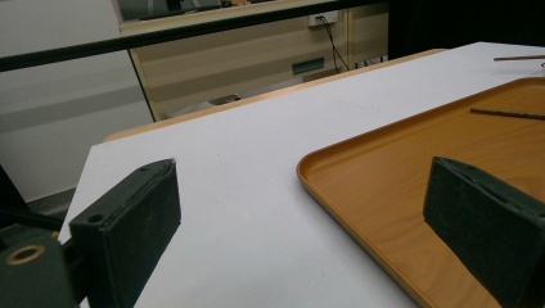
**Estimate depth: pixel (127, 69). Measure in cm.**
Maybe 119.5 cm.

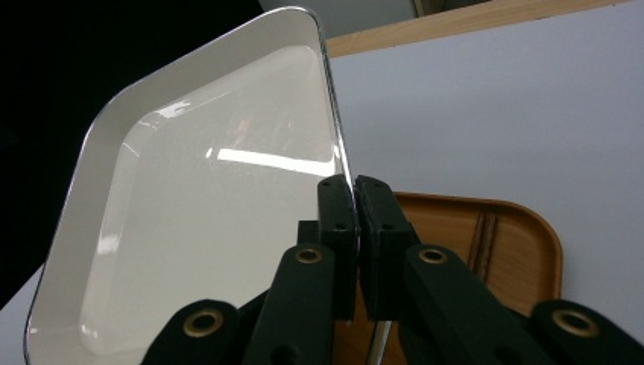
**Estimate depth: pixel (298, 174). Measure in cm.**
Maybe 13.9 cm.

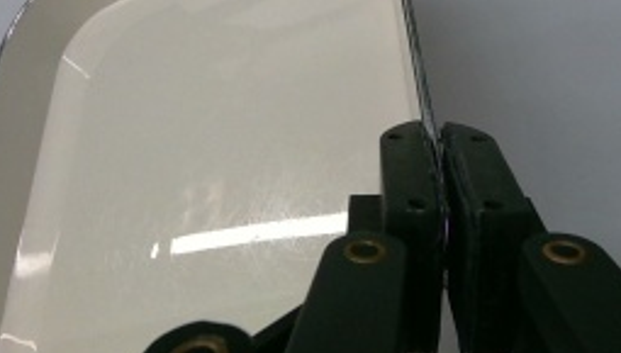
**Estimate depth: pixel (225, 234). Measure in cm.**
Maybe 16.8 cm.

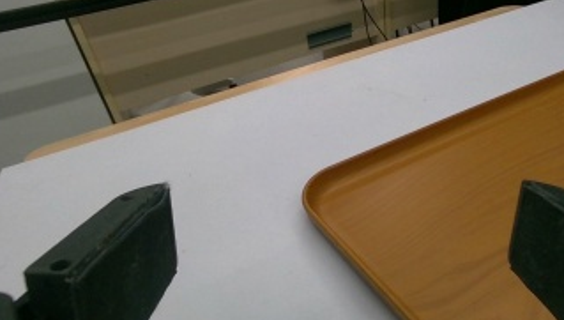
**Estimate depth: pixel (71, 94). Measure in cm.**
Maybe 123.1 cm.

